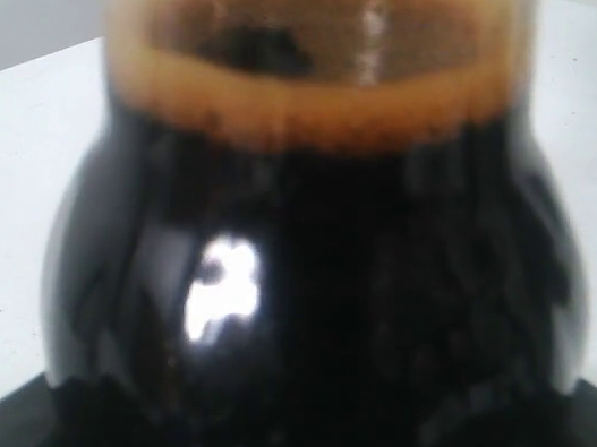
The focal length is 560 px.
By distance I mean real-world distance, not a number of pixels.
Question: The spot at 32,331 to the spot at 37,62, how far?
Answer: Just about 0.29m.

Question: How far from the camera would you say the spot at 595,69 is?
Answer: Close to 0.47m.

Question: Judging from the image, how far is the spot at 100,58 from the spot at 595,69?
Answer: That's roughly 0.42m.

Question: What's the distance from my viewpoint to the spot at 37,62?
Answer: Its depth is about 0.47m.

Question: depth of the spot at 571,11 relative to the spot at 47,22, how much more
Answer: The gap is 0.11m.

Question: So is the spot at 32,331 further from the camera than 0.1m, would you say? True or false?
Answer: true

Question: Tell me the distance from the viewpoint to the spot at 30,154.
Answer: It's 0.37m away.

